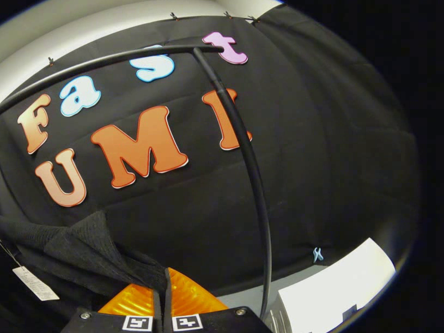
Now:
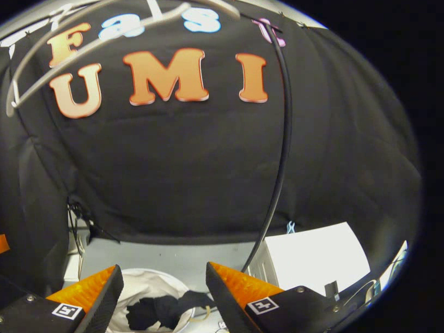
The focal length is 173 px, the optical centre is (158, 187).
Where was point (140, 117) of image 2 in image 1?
[128, 199]
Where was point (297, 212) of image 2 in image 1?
[320, 238]
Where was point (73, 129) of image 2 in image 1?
[72, 217]
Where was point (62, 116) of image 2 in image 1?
[57, 205]
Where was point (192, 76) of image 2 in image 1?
[164, 141]
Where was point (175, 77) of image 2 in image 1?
[147, 148]
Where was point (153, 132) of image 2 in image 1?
[145, 210]
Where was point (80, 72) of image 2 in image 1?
[57, 159]
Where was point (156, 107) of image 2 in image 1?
[139, 185]
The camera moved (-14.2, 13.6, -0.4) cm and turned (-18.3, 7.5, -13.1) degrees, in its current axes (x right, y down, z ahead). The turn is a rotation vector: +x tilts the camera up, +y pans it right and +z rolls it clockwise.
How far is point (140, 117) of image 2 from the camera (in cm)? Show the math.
In image 1: (128, 199)
Lens distortion: too large to triangulate
Estimated depth ≈ 75.8 cm
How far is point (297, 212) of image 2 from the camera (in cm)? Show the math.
In image 1: (320, 238)
Lens distortion: too large to triangulate
Estimated depth ≈ 107.9 cm
